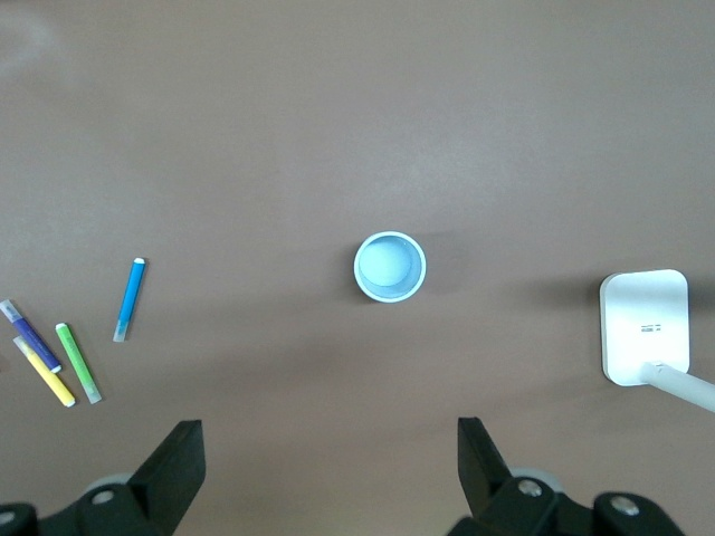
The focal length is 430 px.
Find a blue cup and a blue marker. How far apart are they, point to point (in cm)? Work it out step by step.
Blue cup: pixel (391, 262), depth ≈ 62.9 cm
Blue marker: pixel (137, 268), depth ≈ 63.6 cm
Difference across the image ≈ 37.4 cm
Depth difference = 63.6 - 62.9 = 0.7 cm
Total distance = √(difference across the image² + depth difference²) = √(37.4² + 0.7²) = 37.4 cm
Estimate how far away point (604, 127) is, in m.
0.610
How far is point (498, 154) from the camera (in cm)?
61.8
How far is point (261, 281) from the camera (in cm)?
64.6
